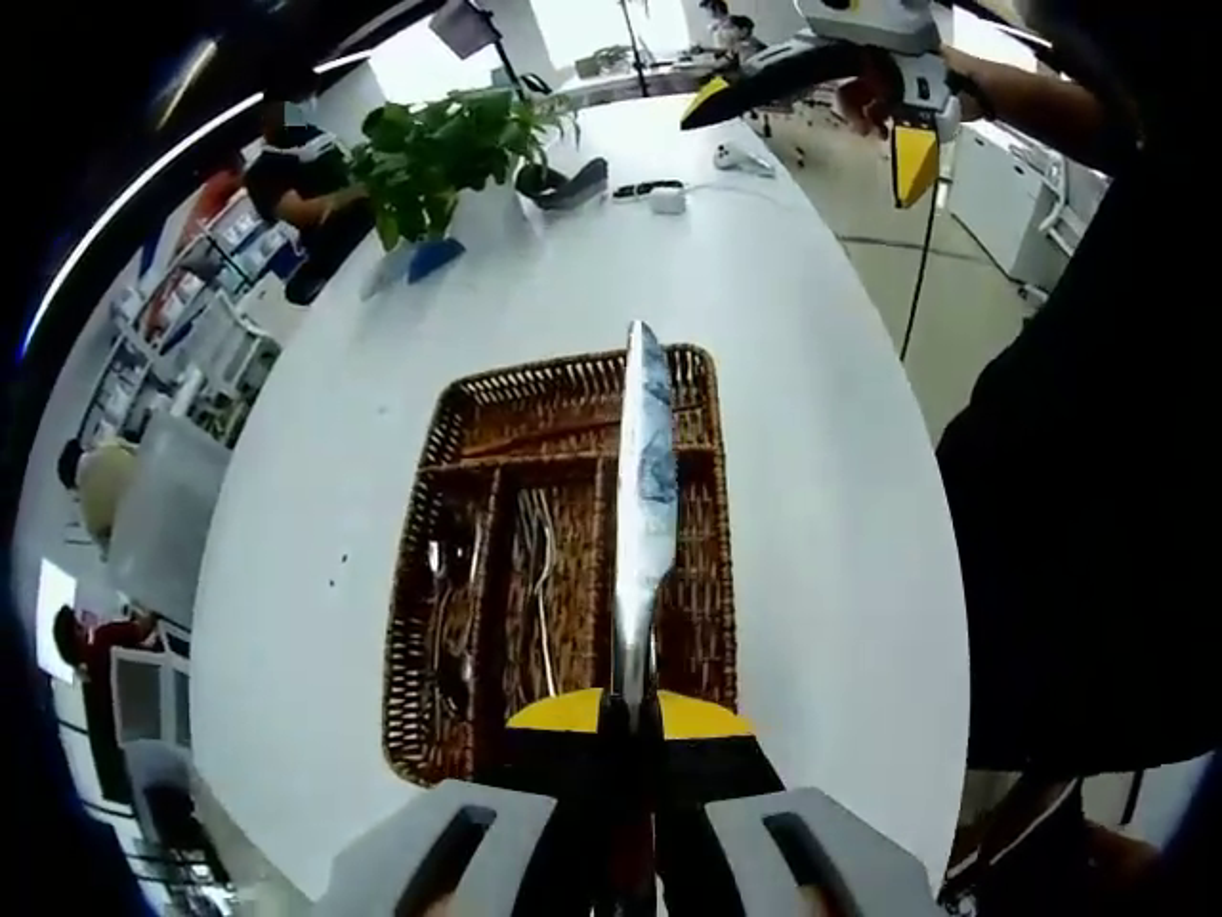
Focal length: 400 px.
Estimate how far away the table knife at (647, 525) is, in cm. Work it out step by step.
Physical size ≈ 1.9 cm
Edges: (618, 524), (677, 526)
Apparent size = √((677 − 618)² + (526 − 524)²) = 59 px
Depth = focal length × physical size / apparent size = 400 × 1.9 / 59 = 12.9 cm
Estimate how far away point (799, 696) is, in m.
0.239
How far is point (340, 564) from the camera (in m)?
0.360
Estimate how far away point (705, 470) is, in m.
0.294
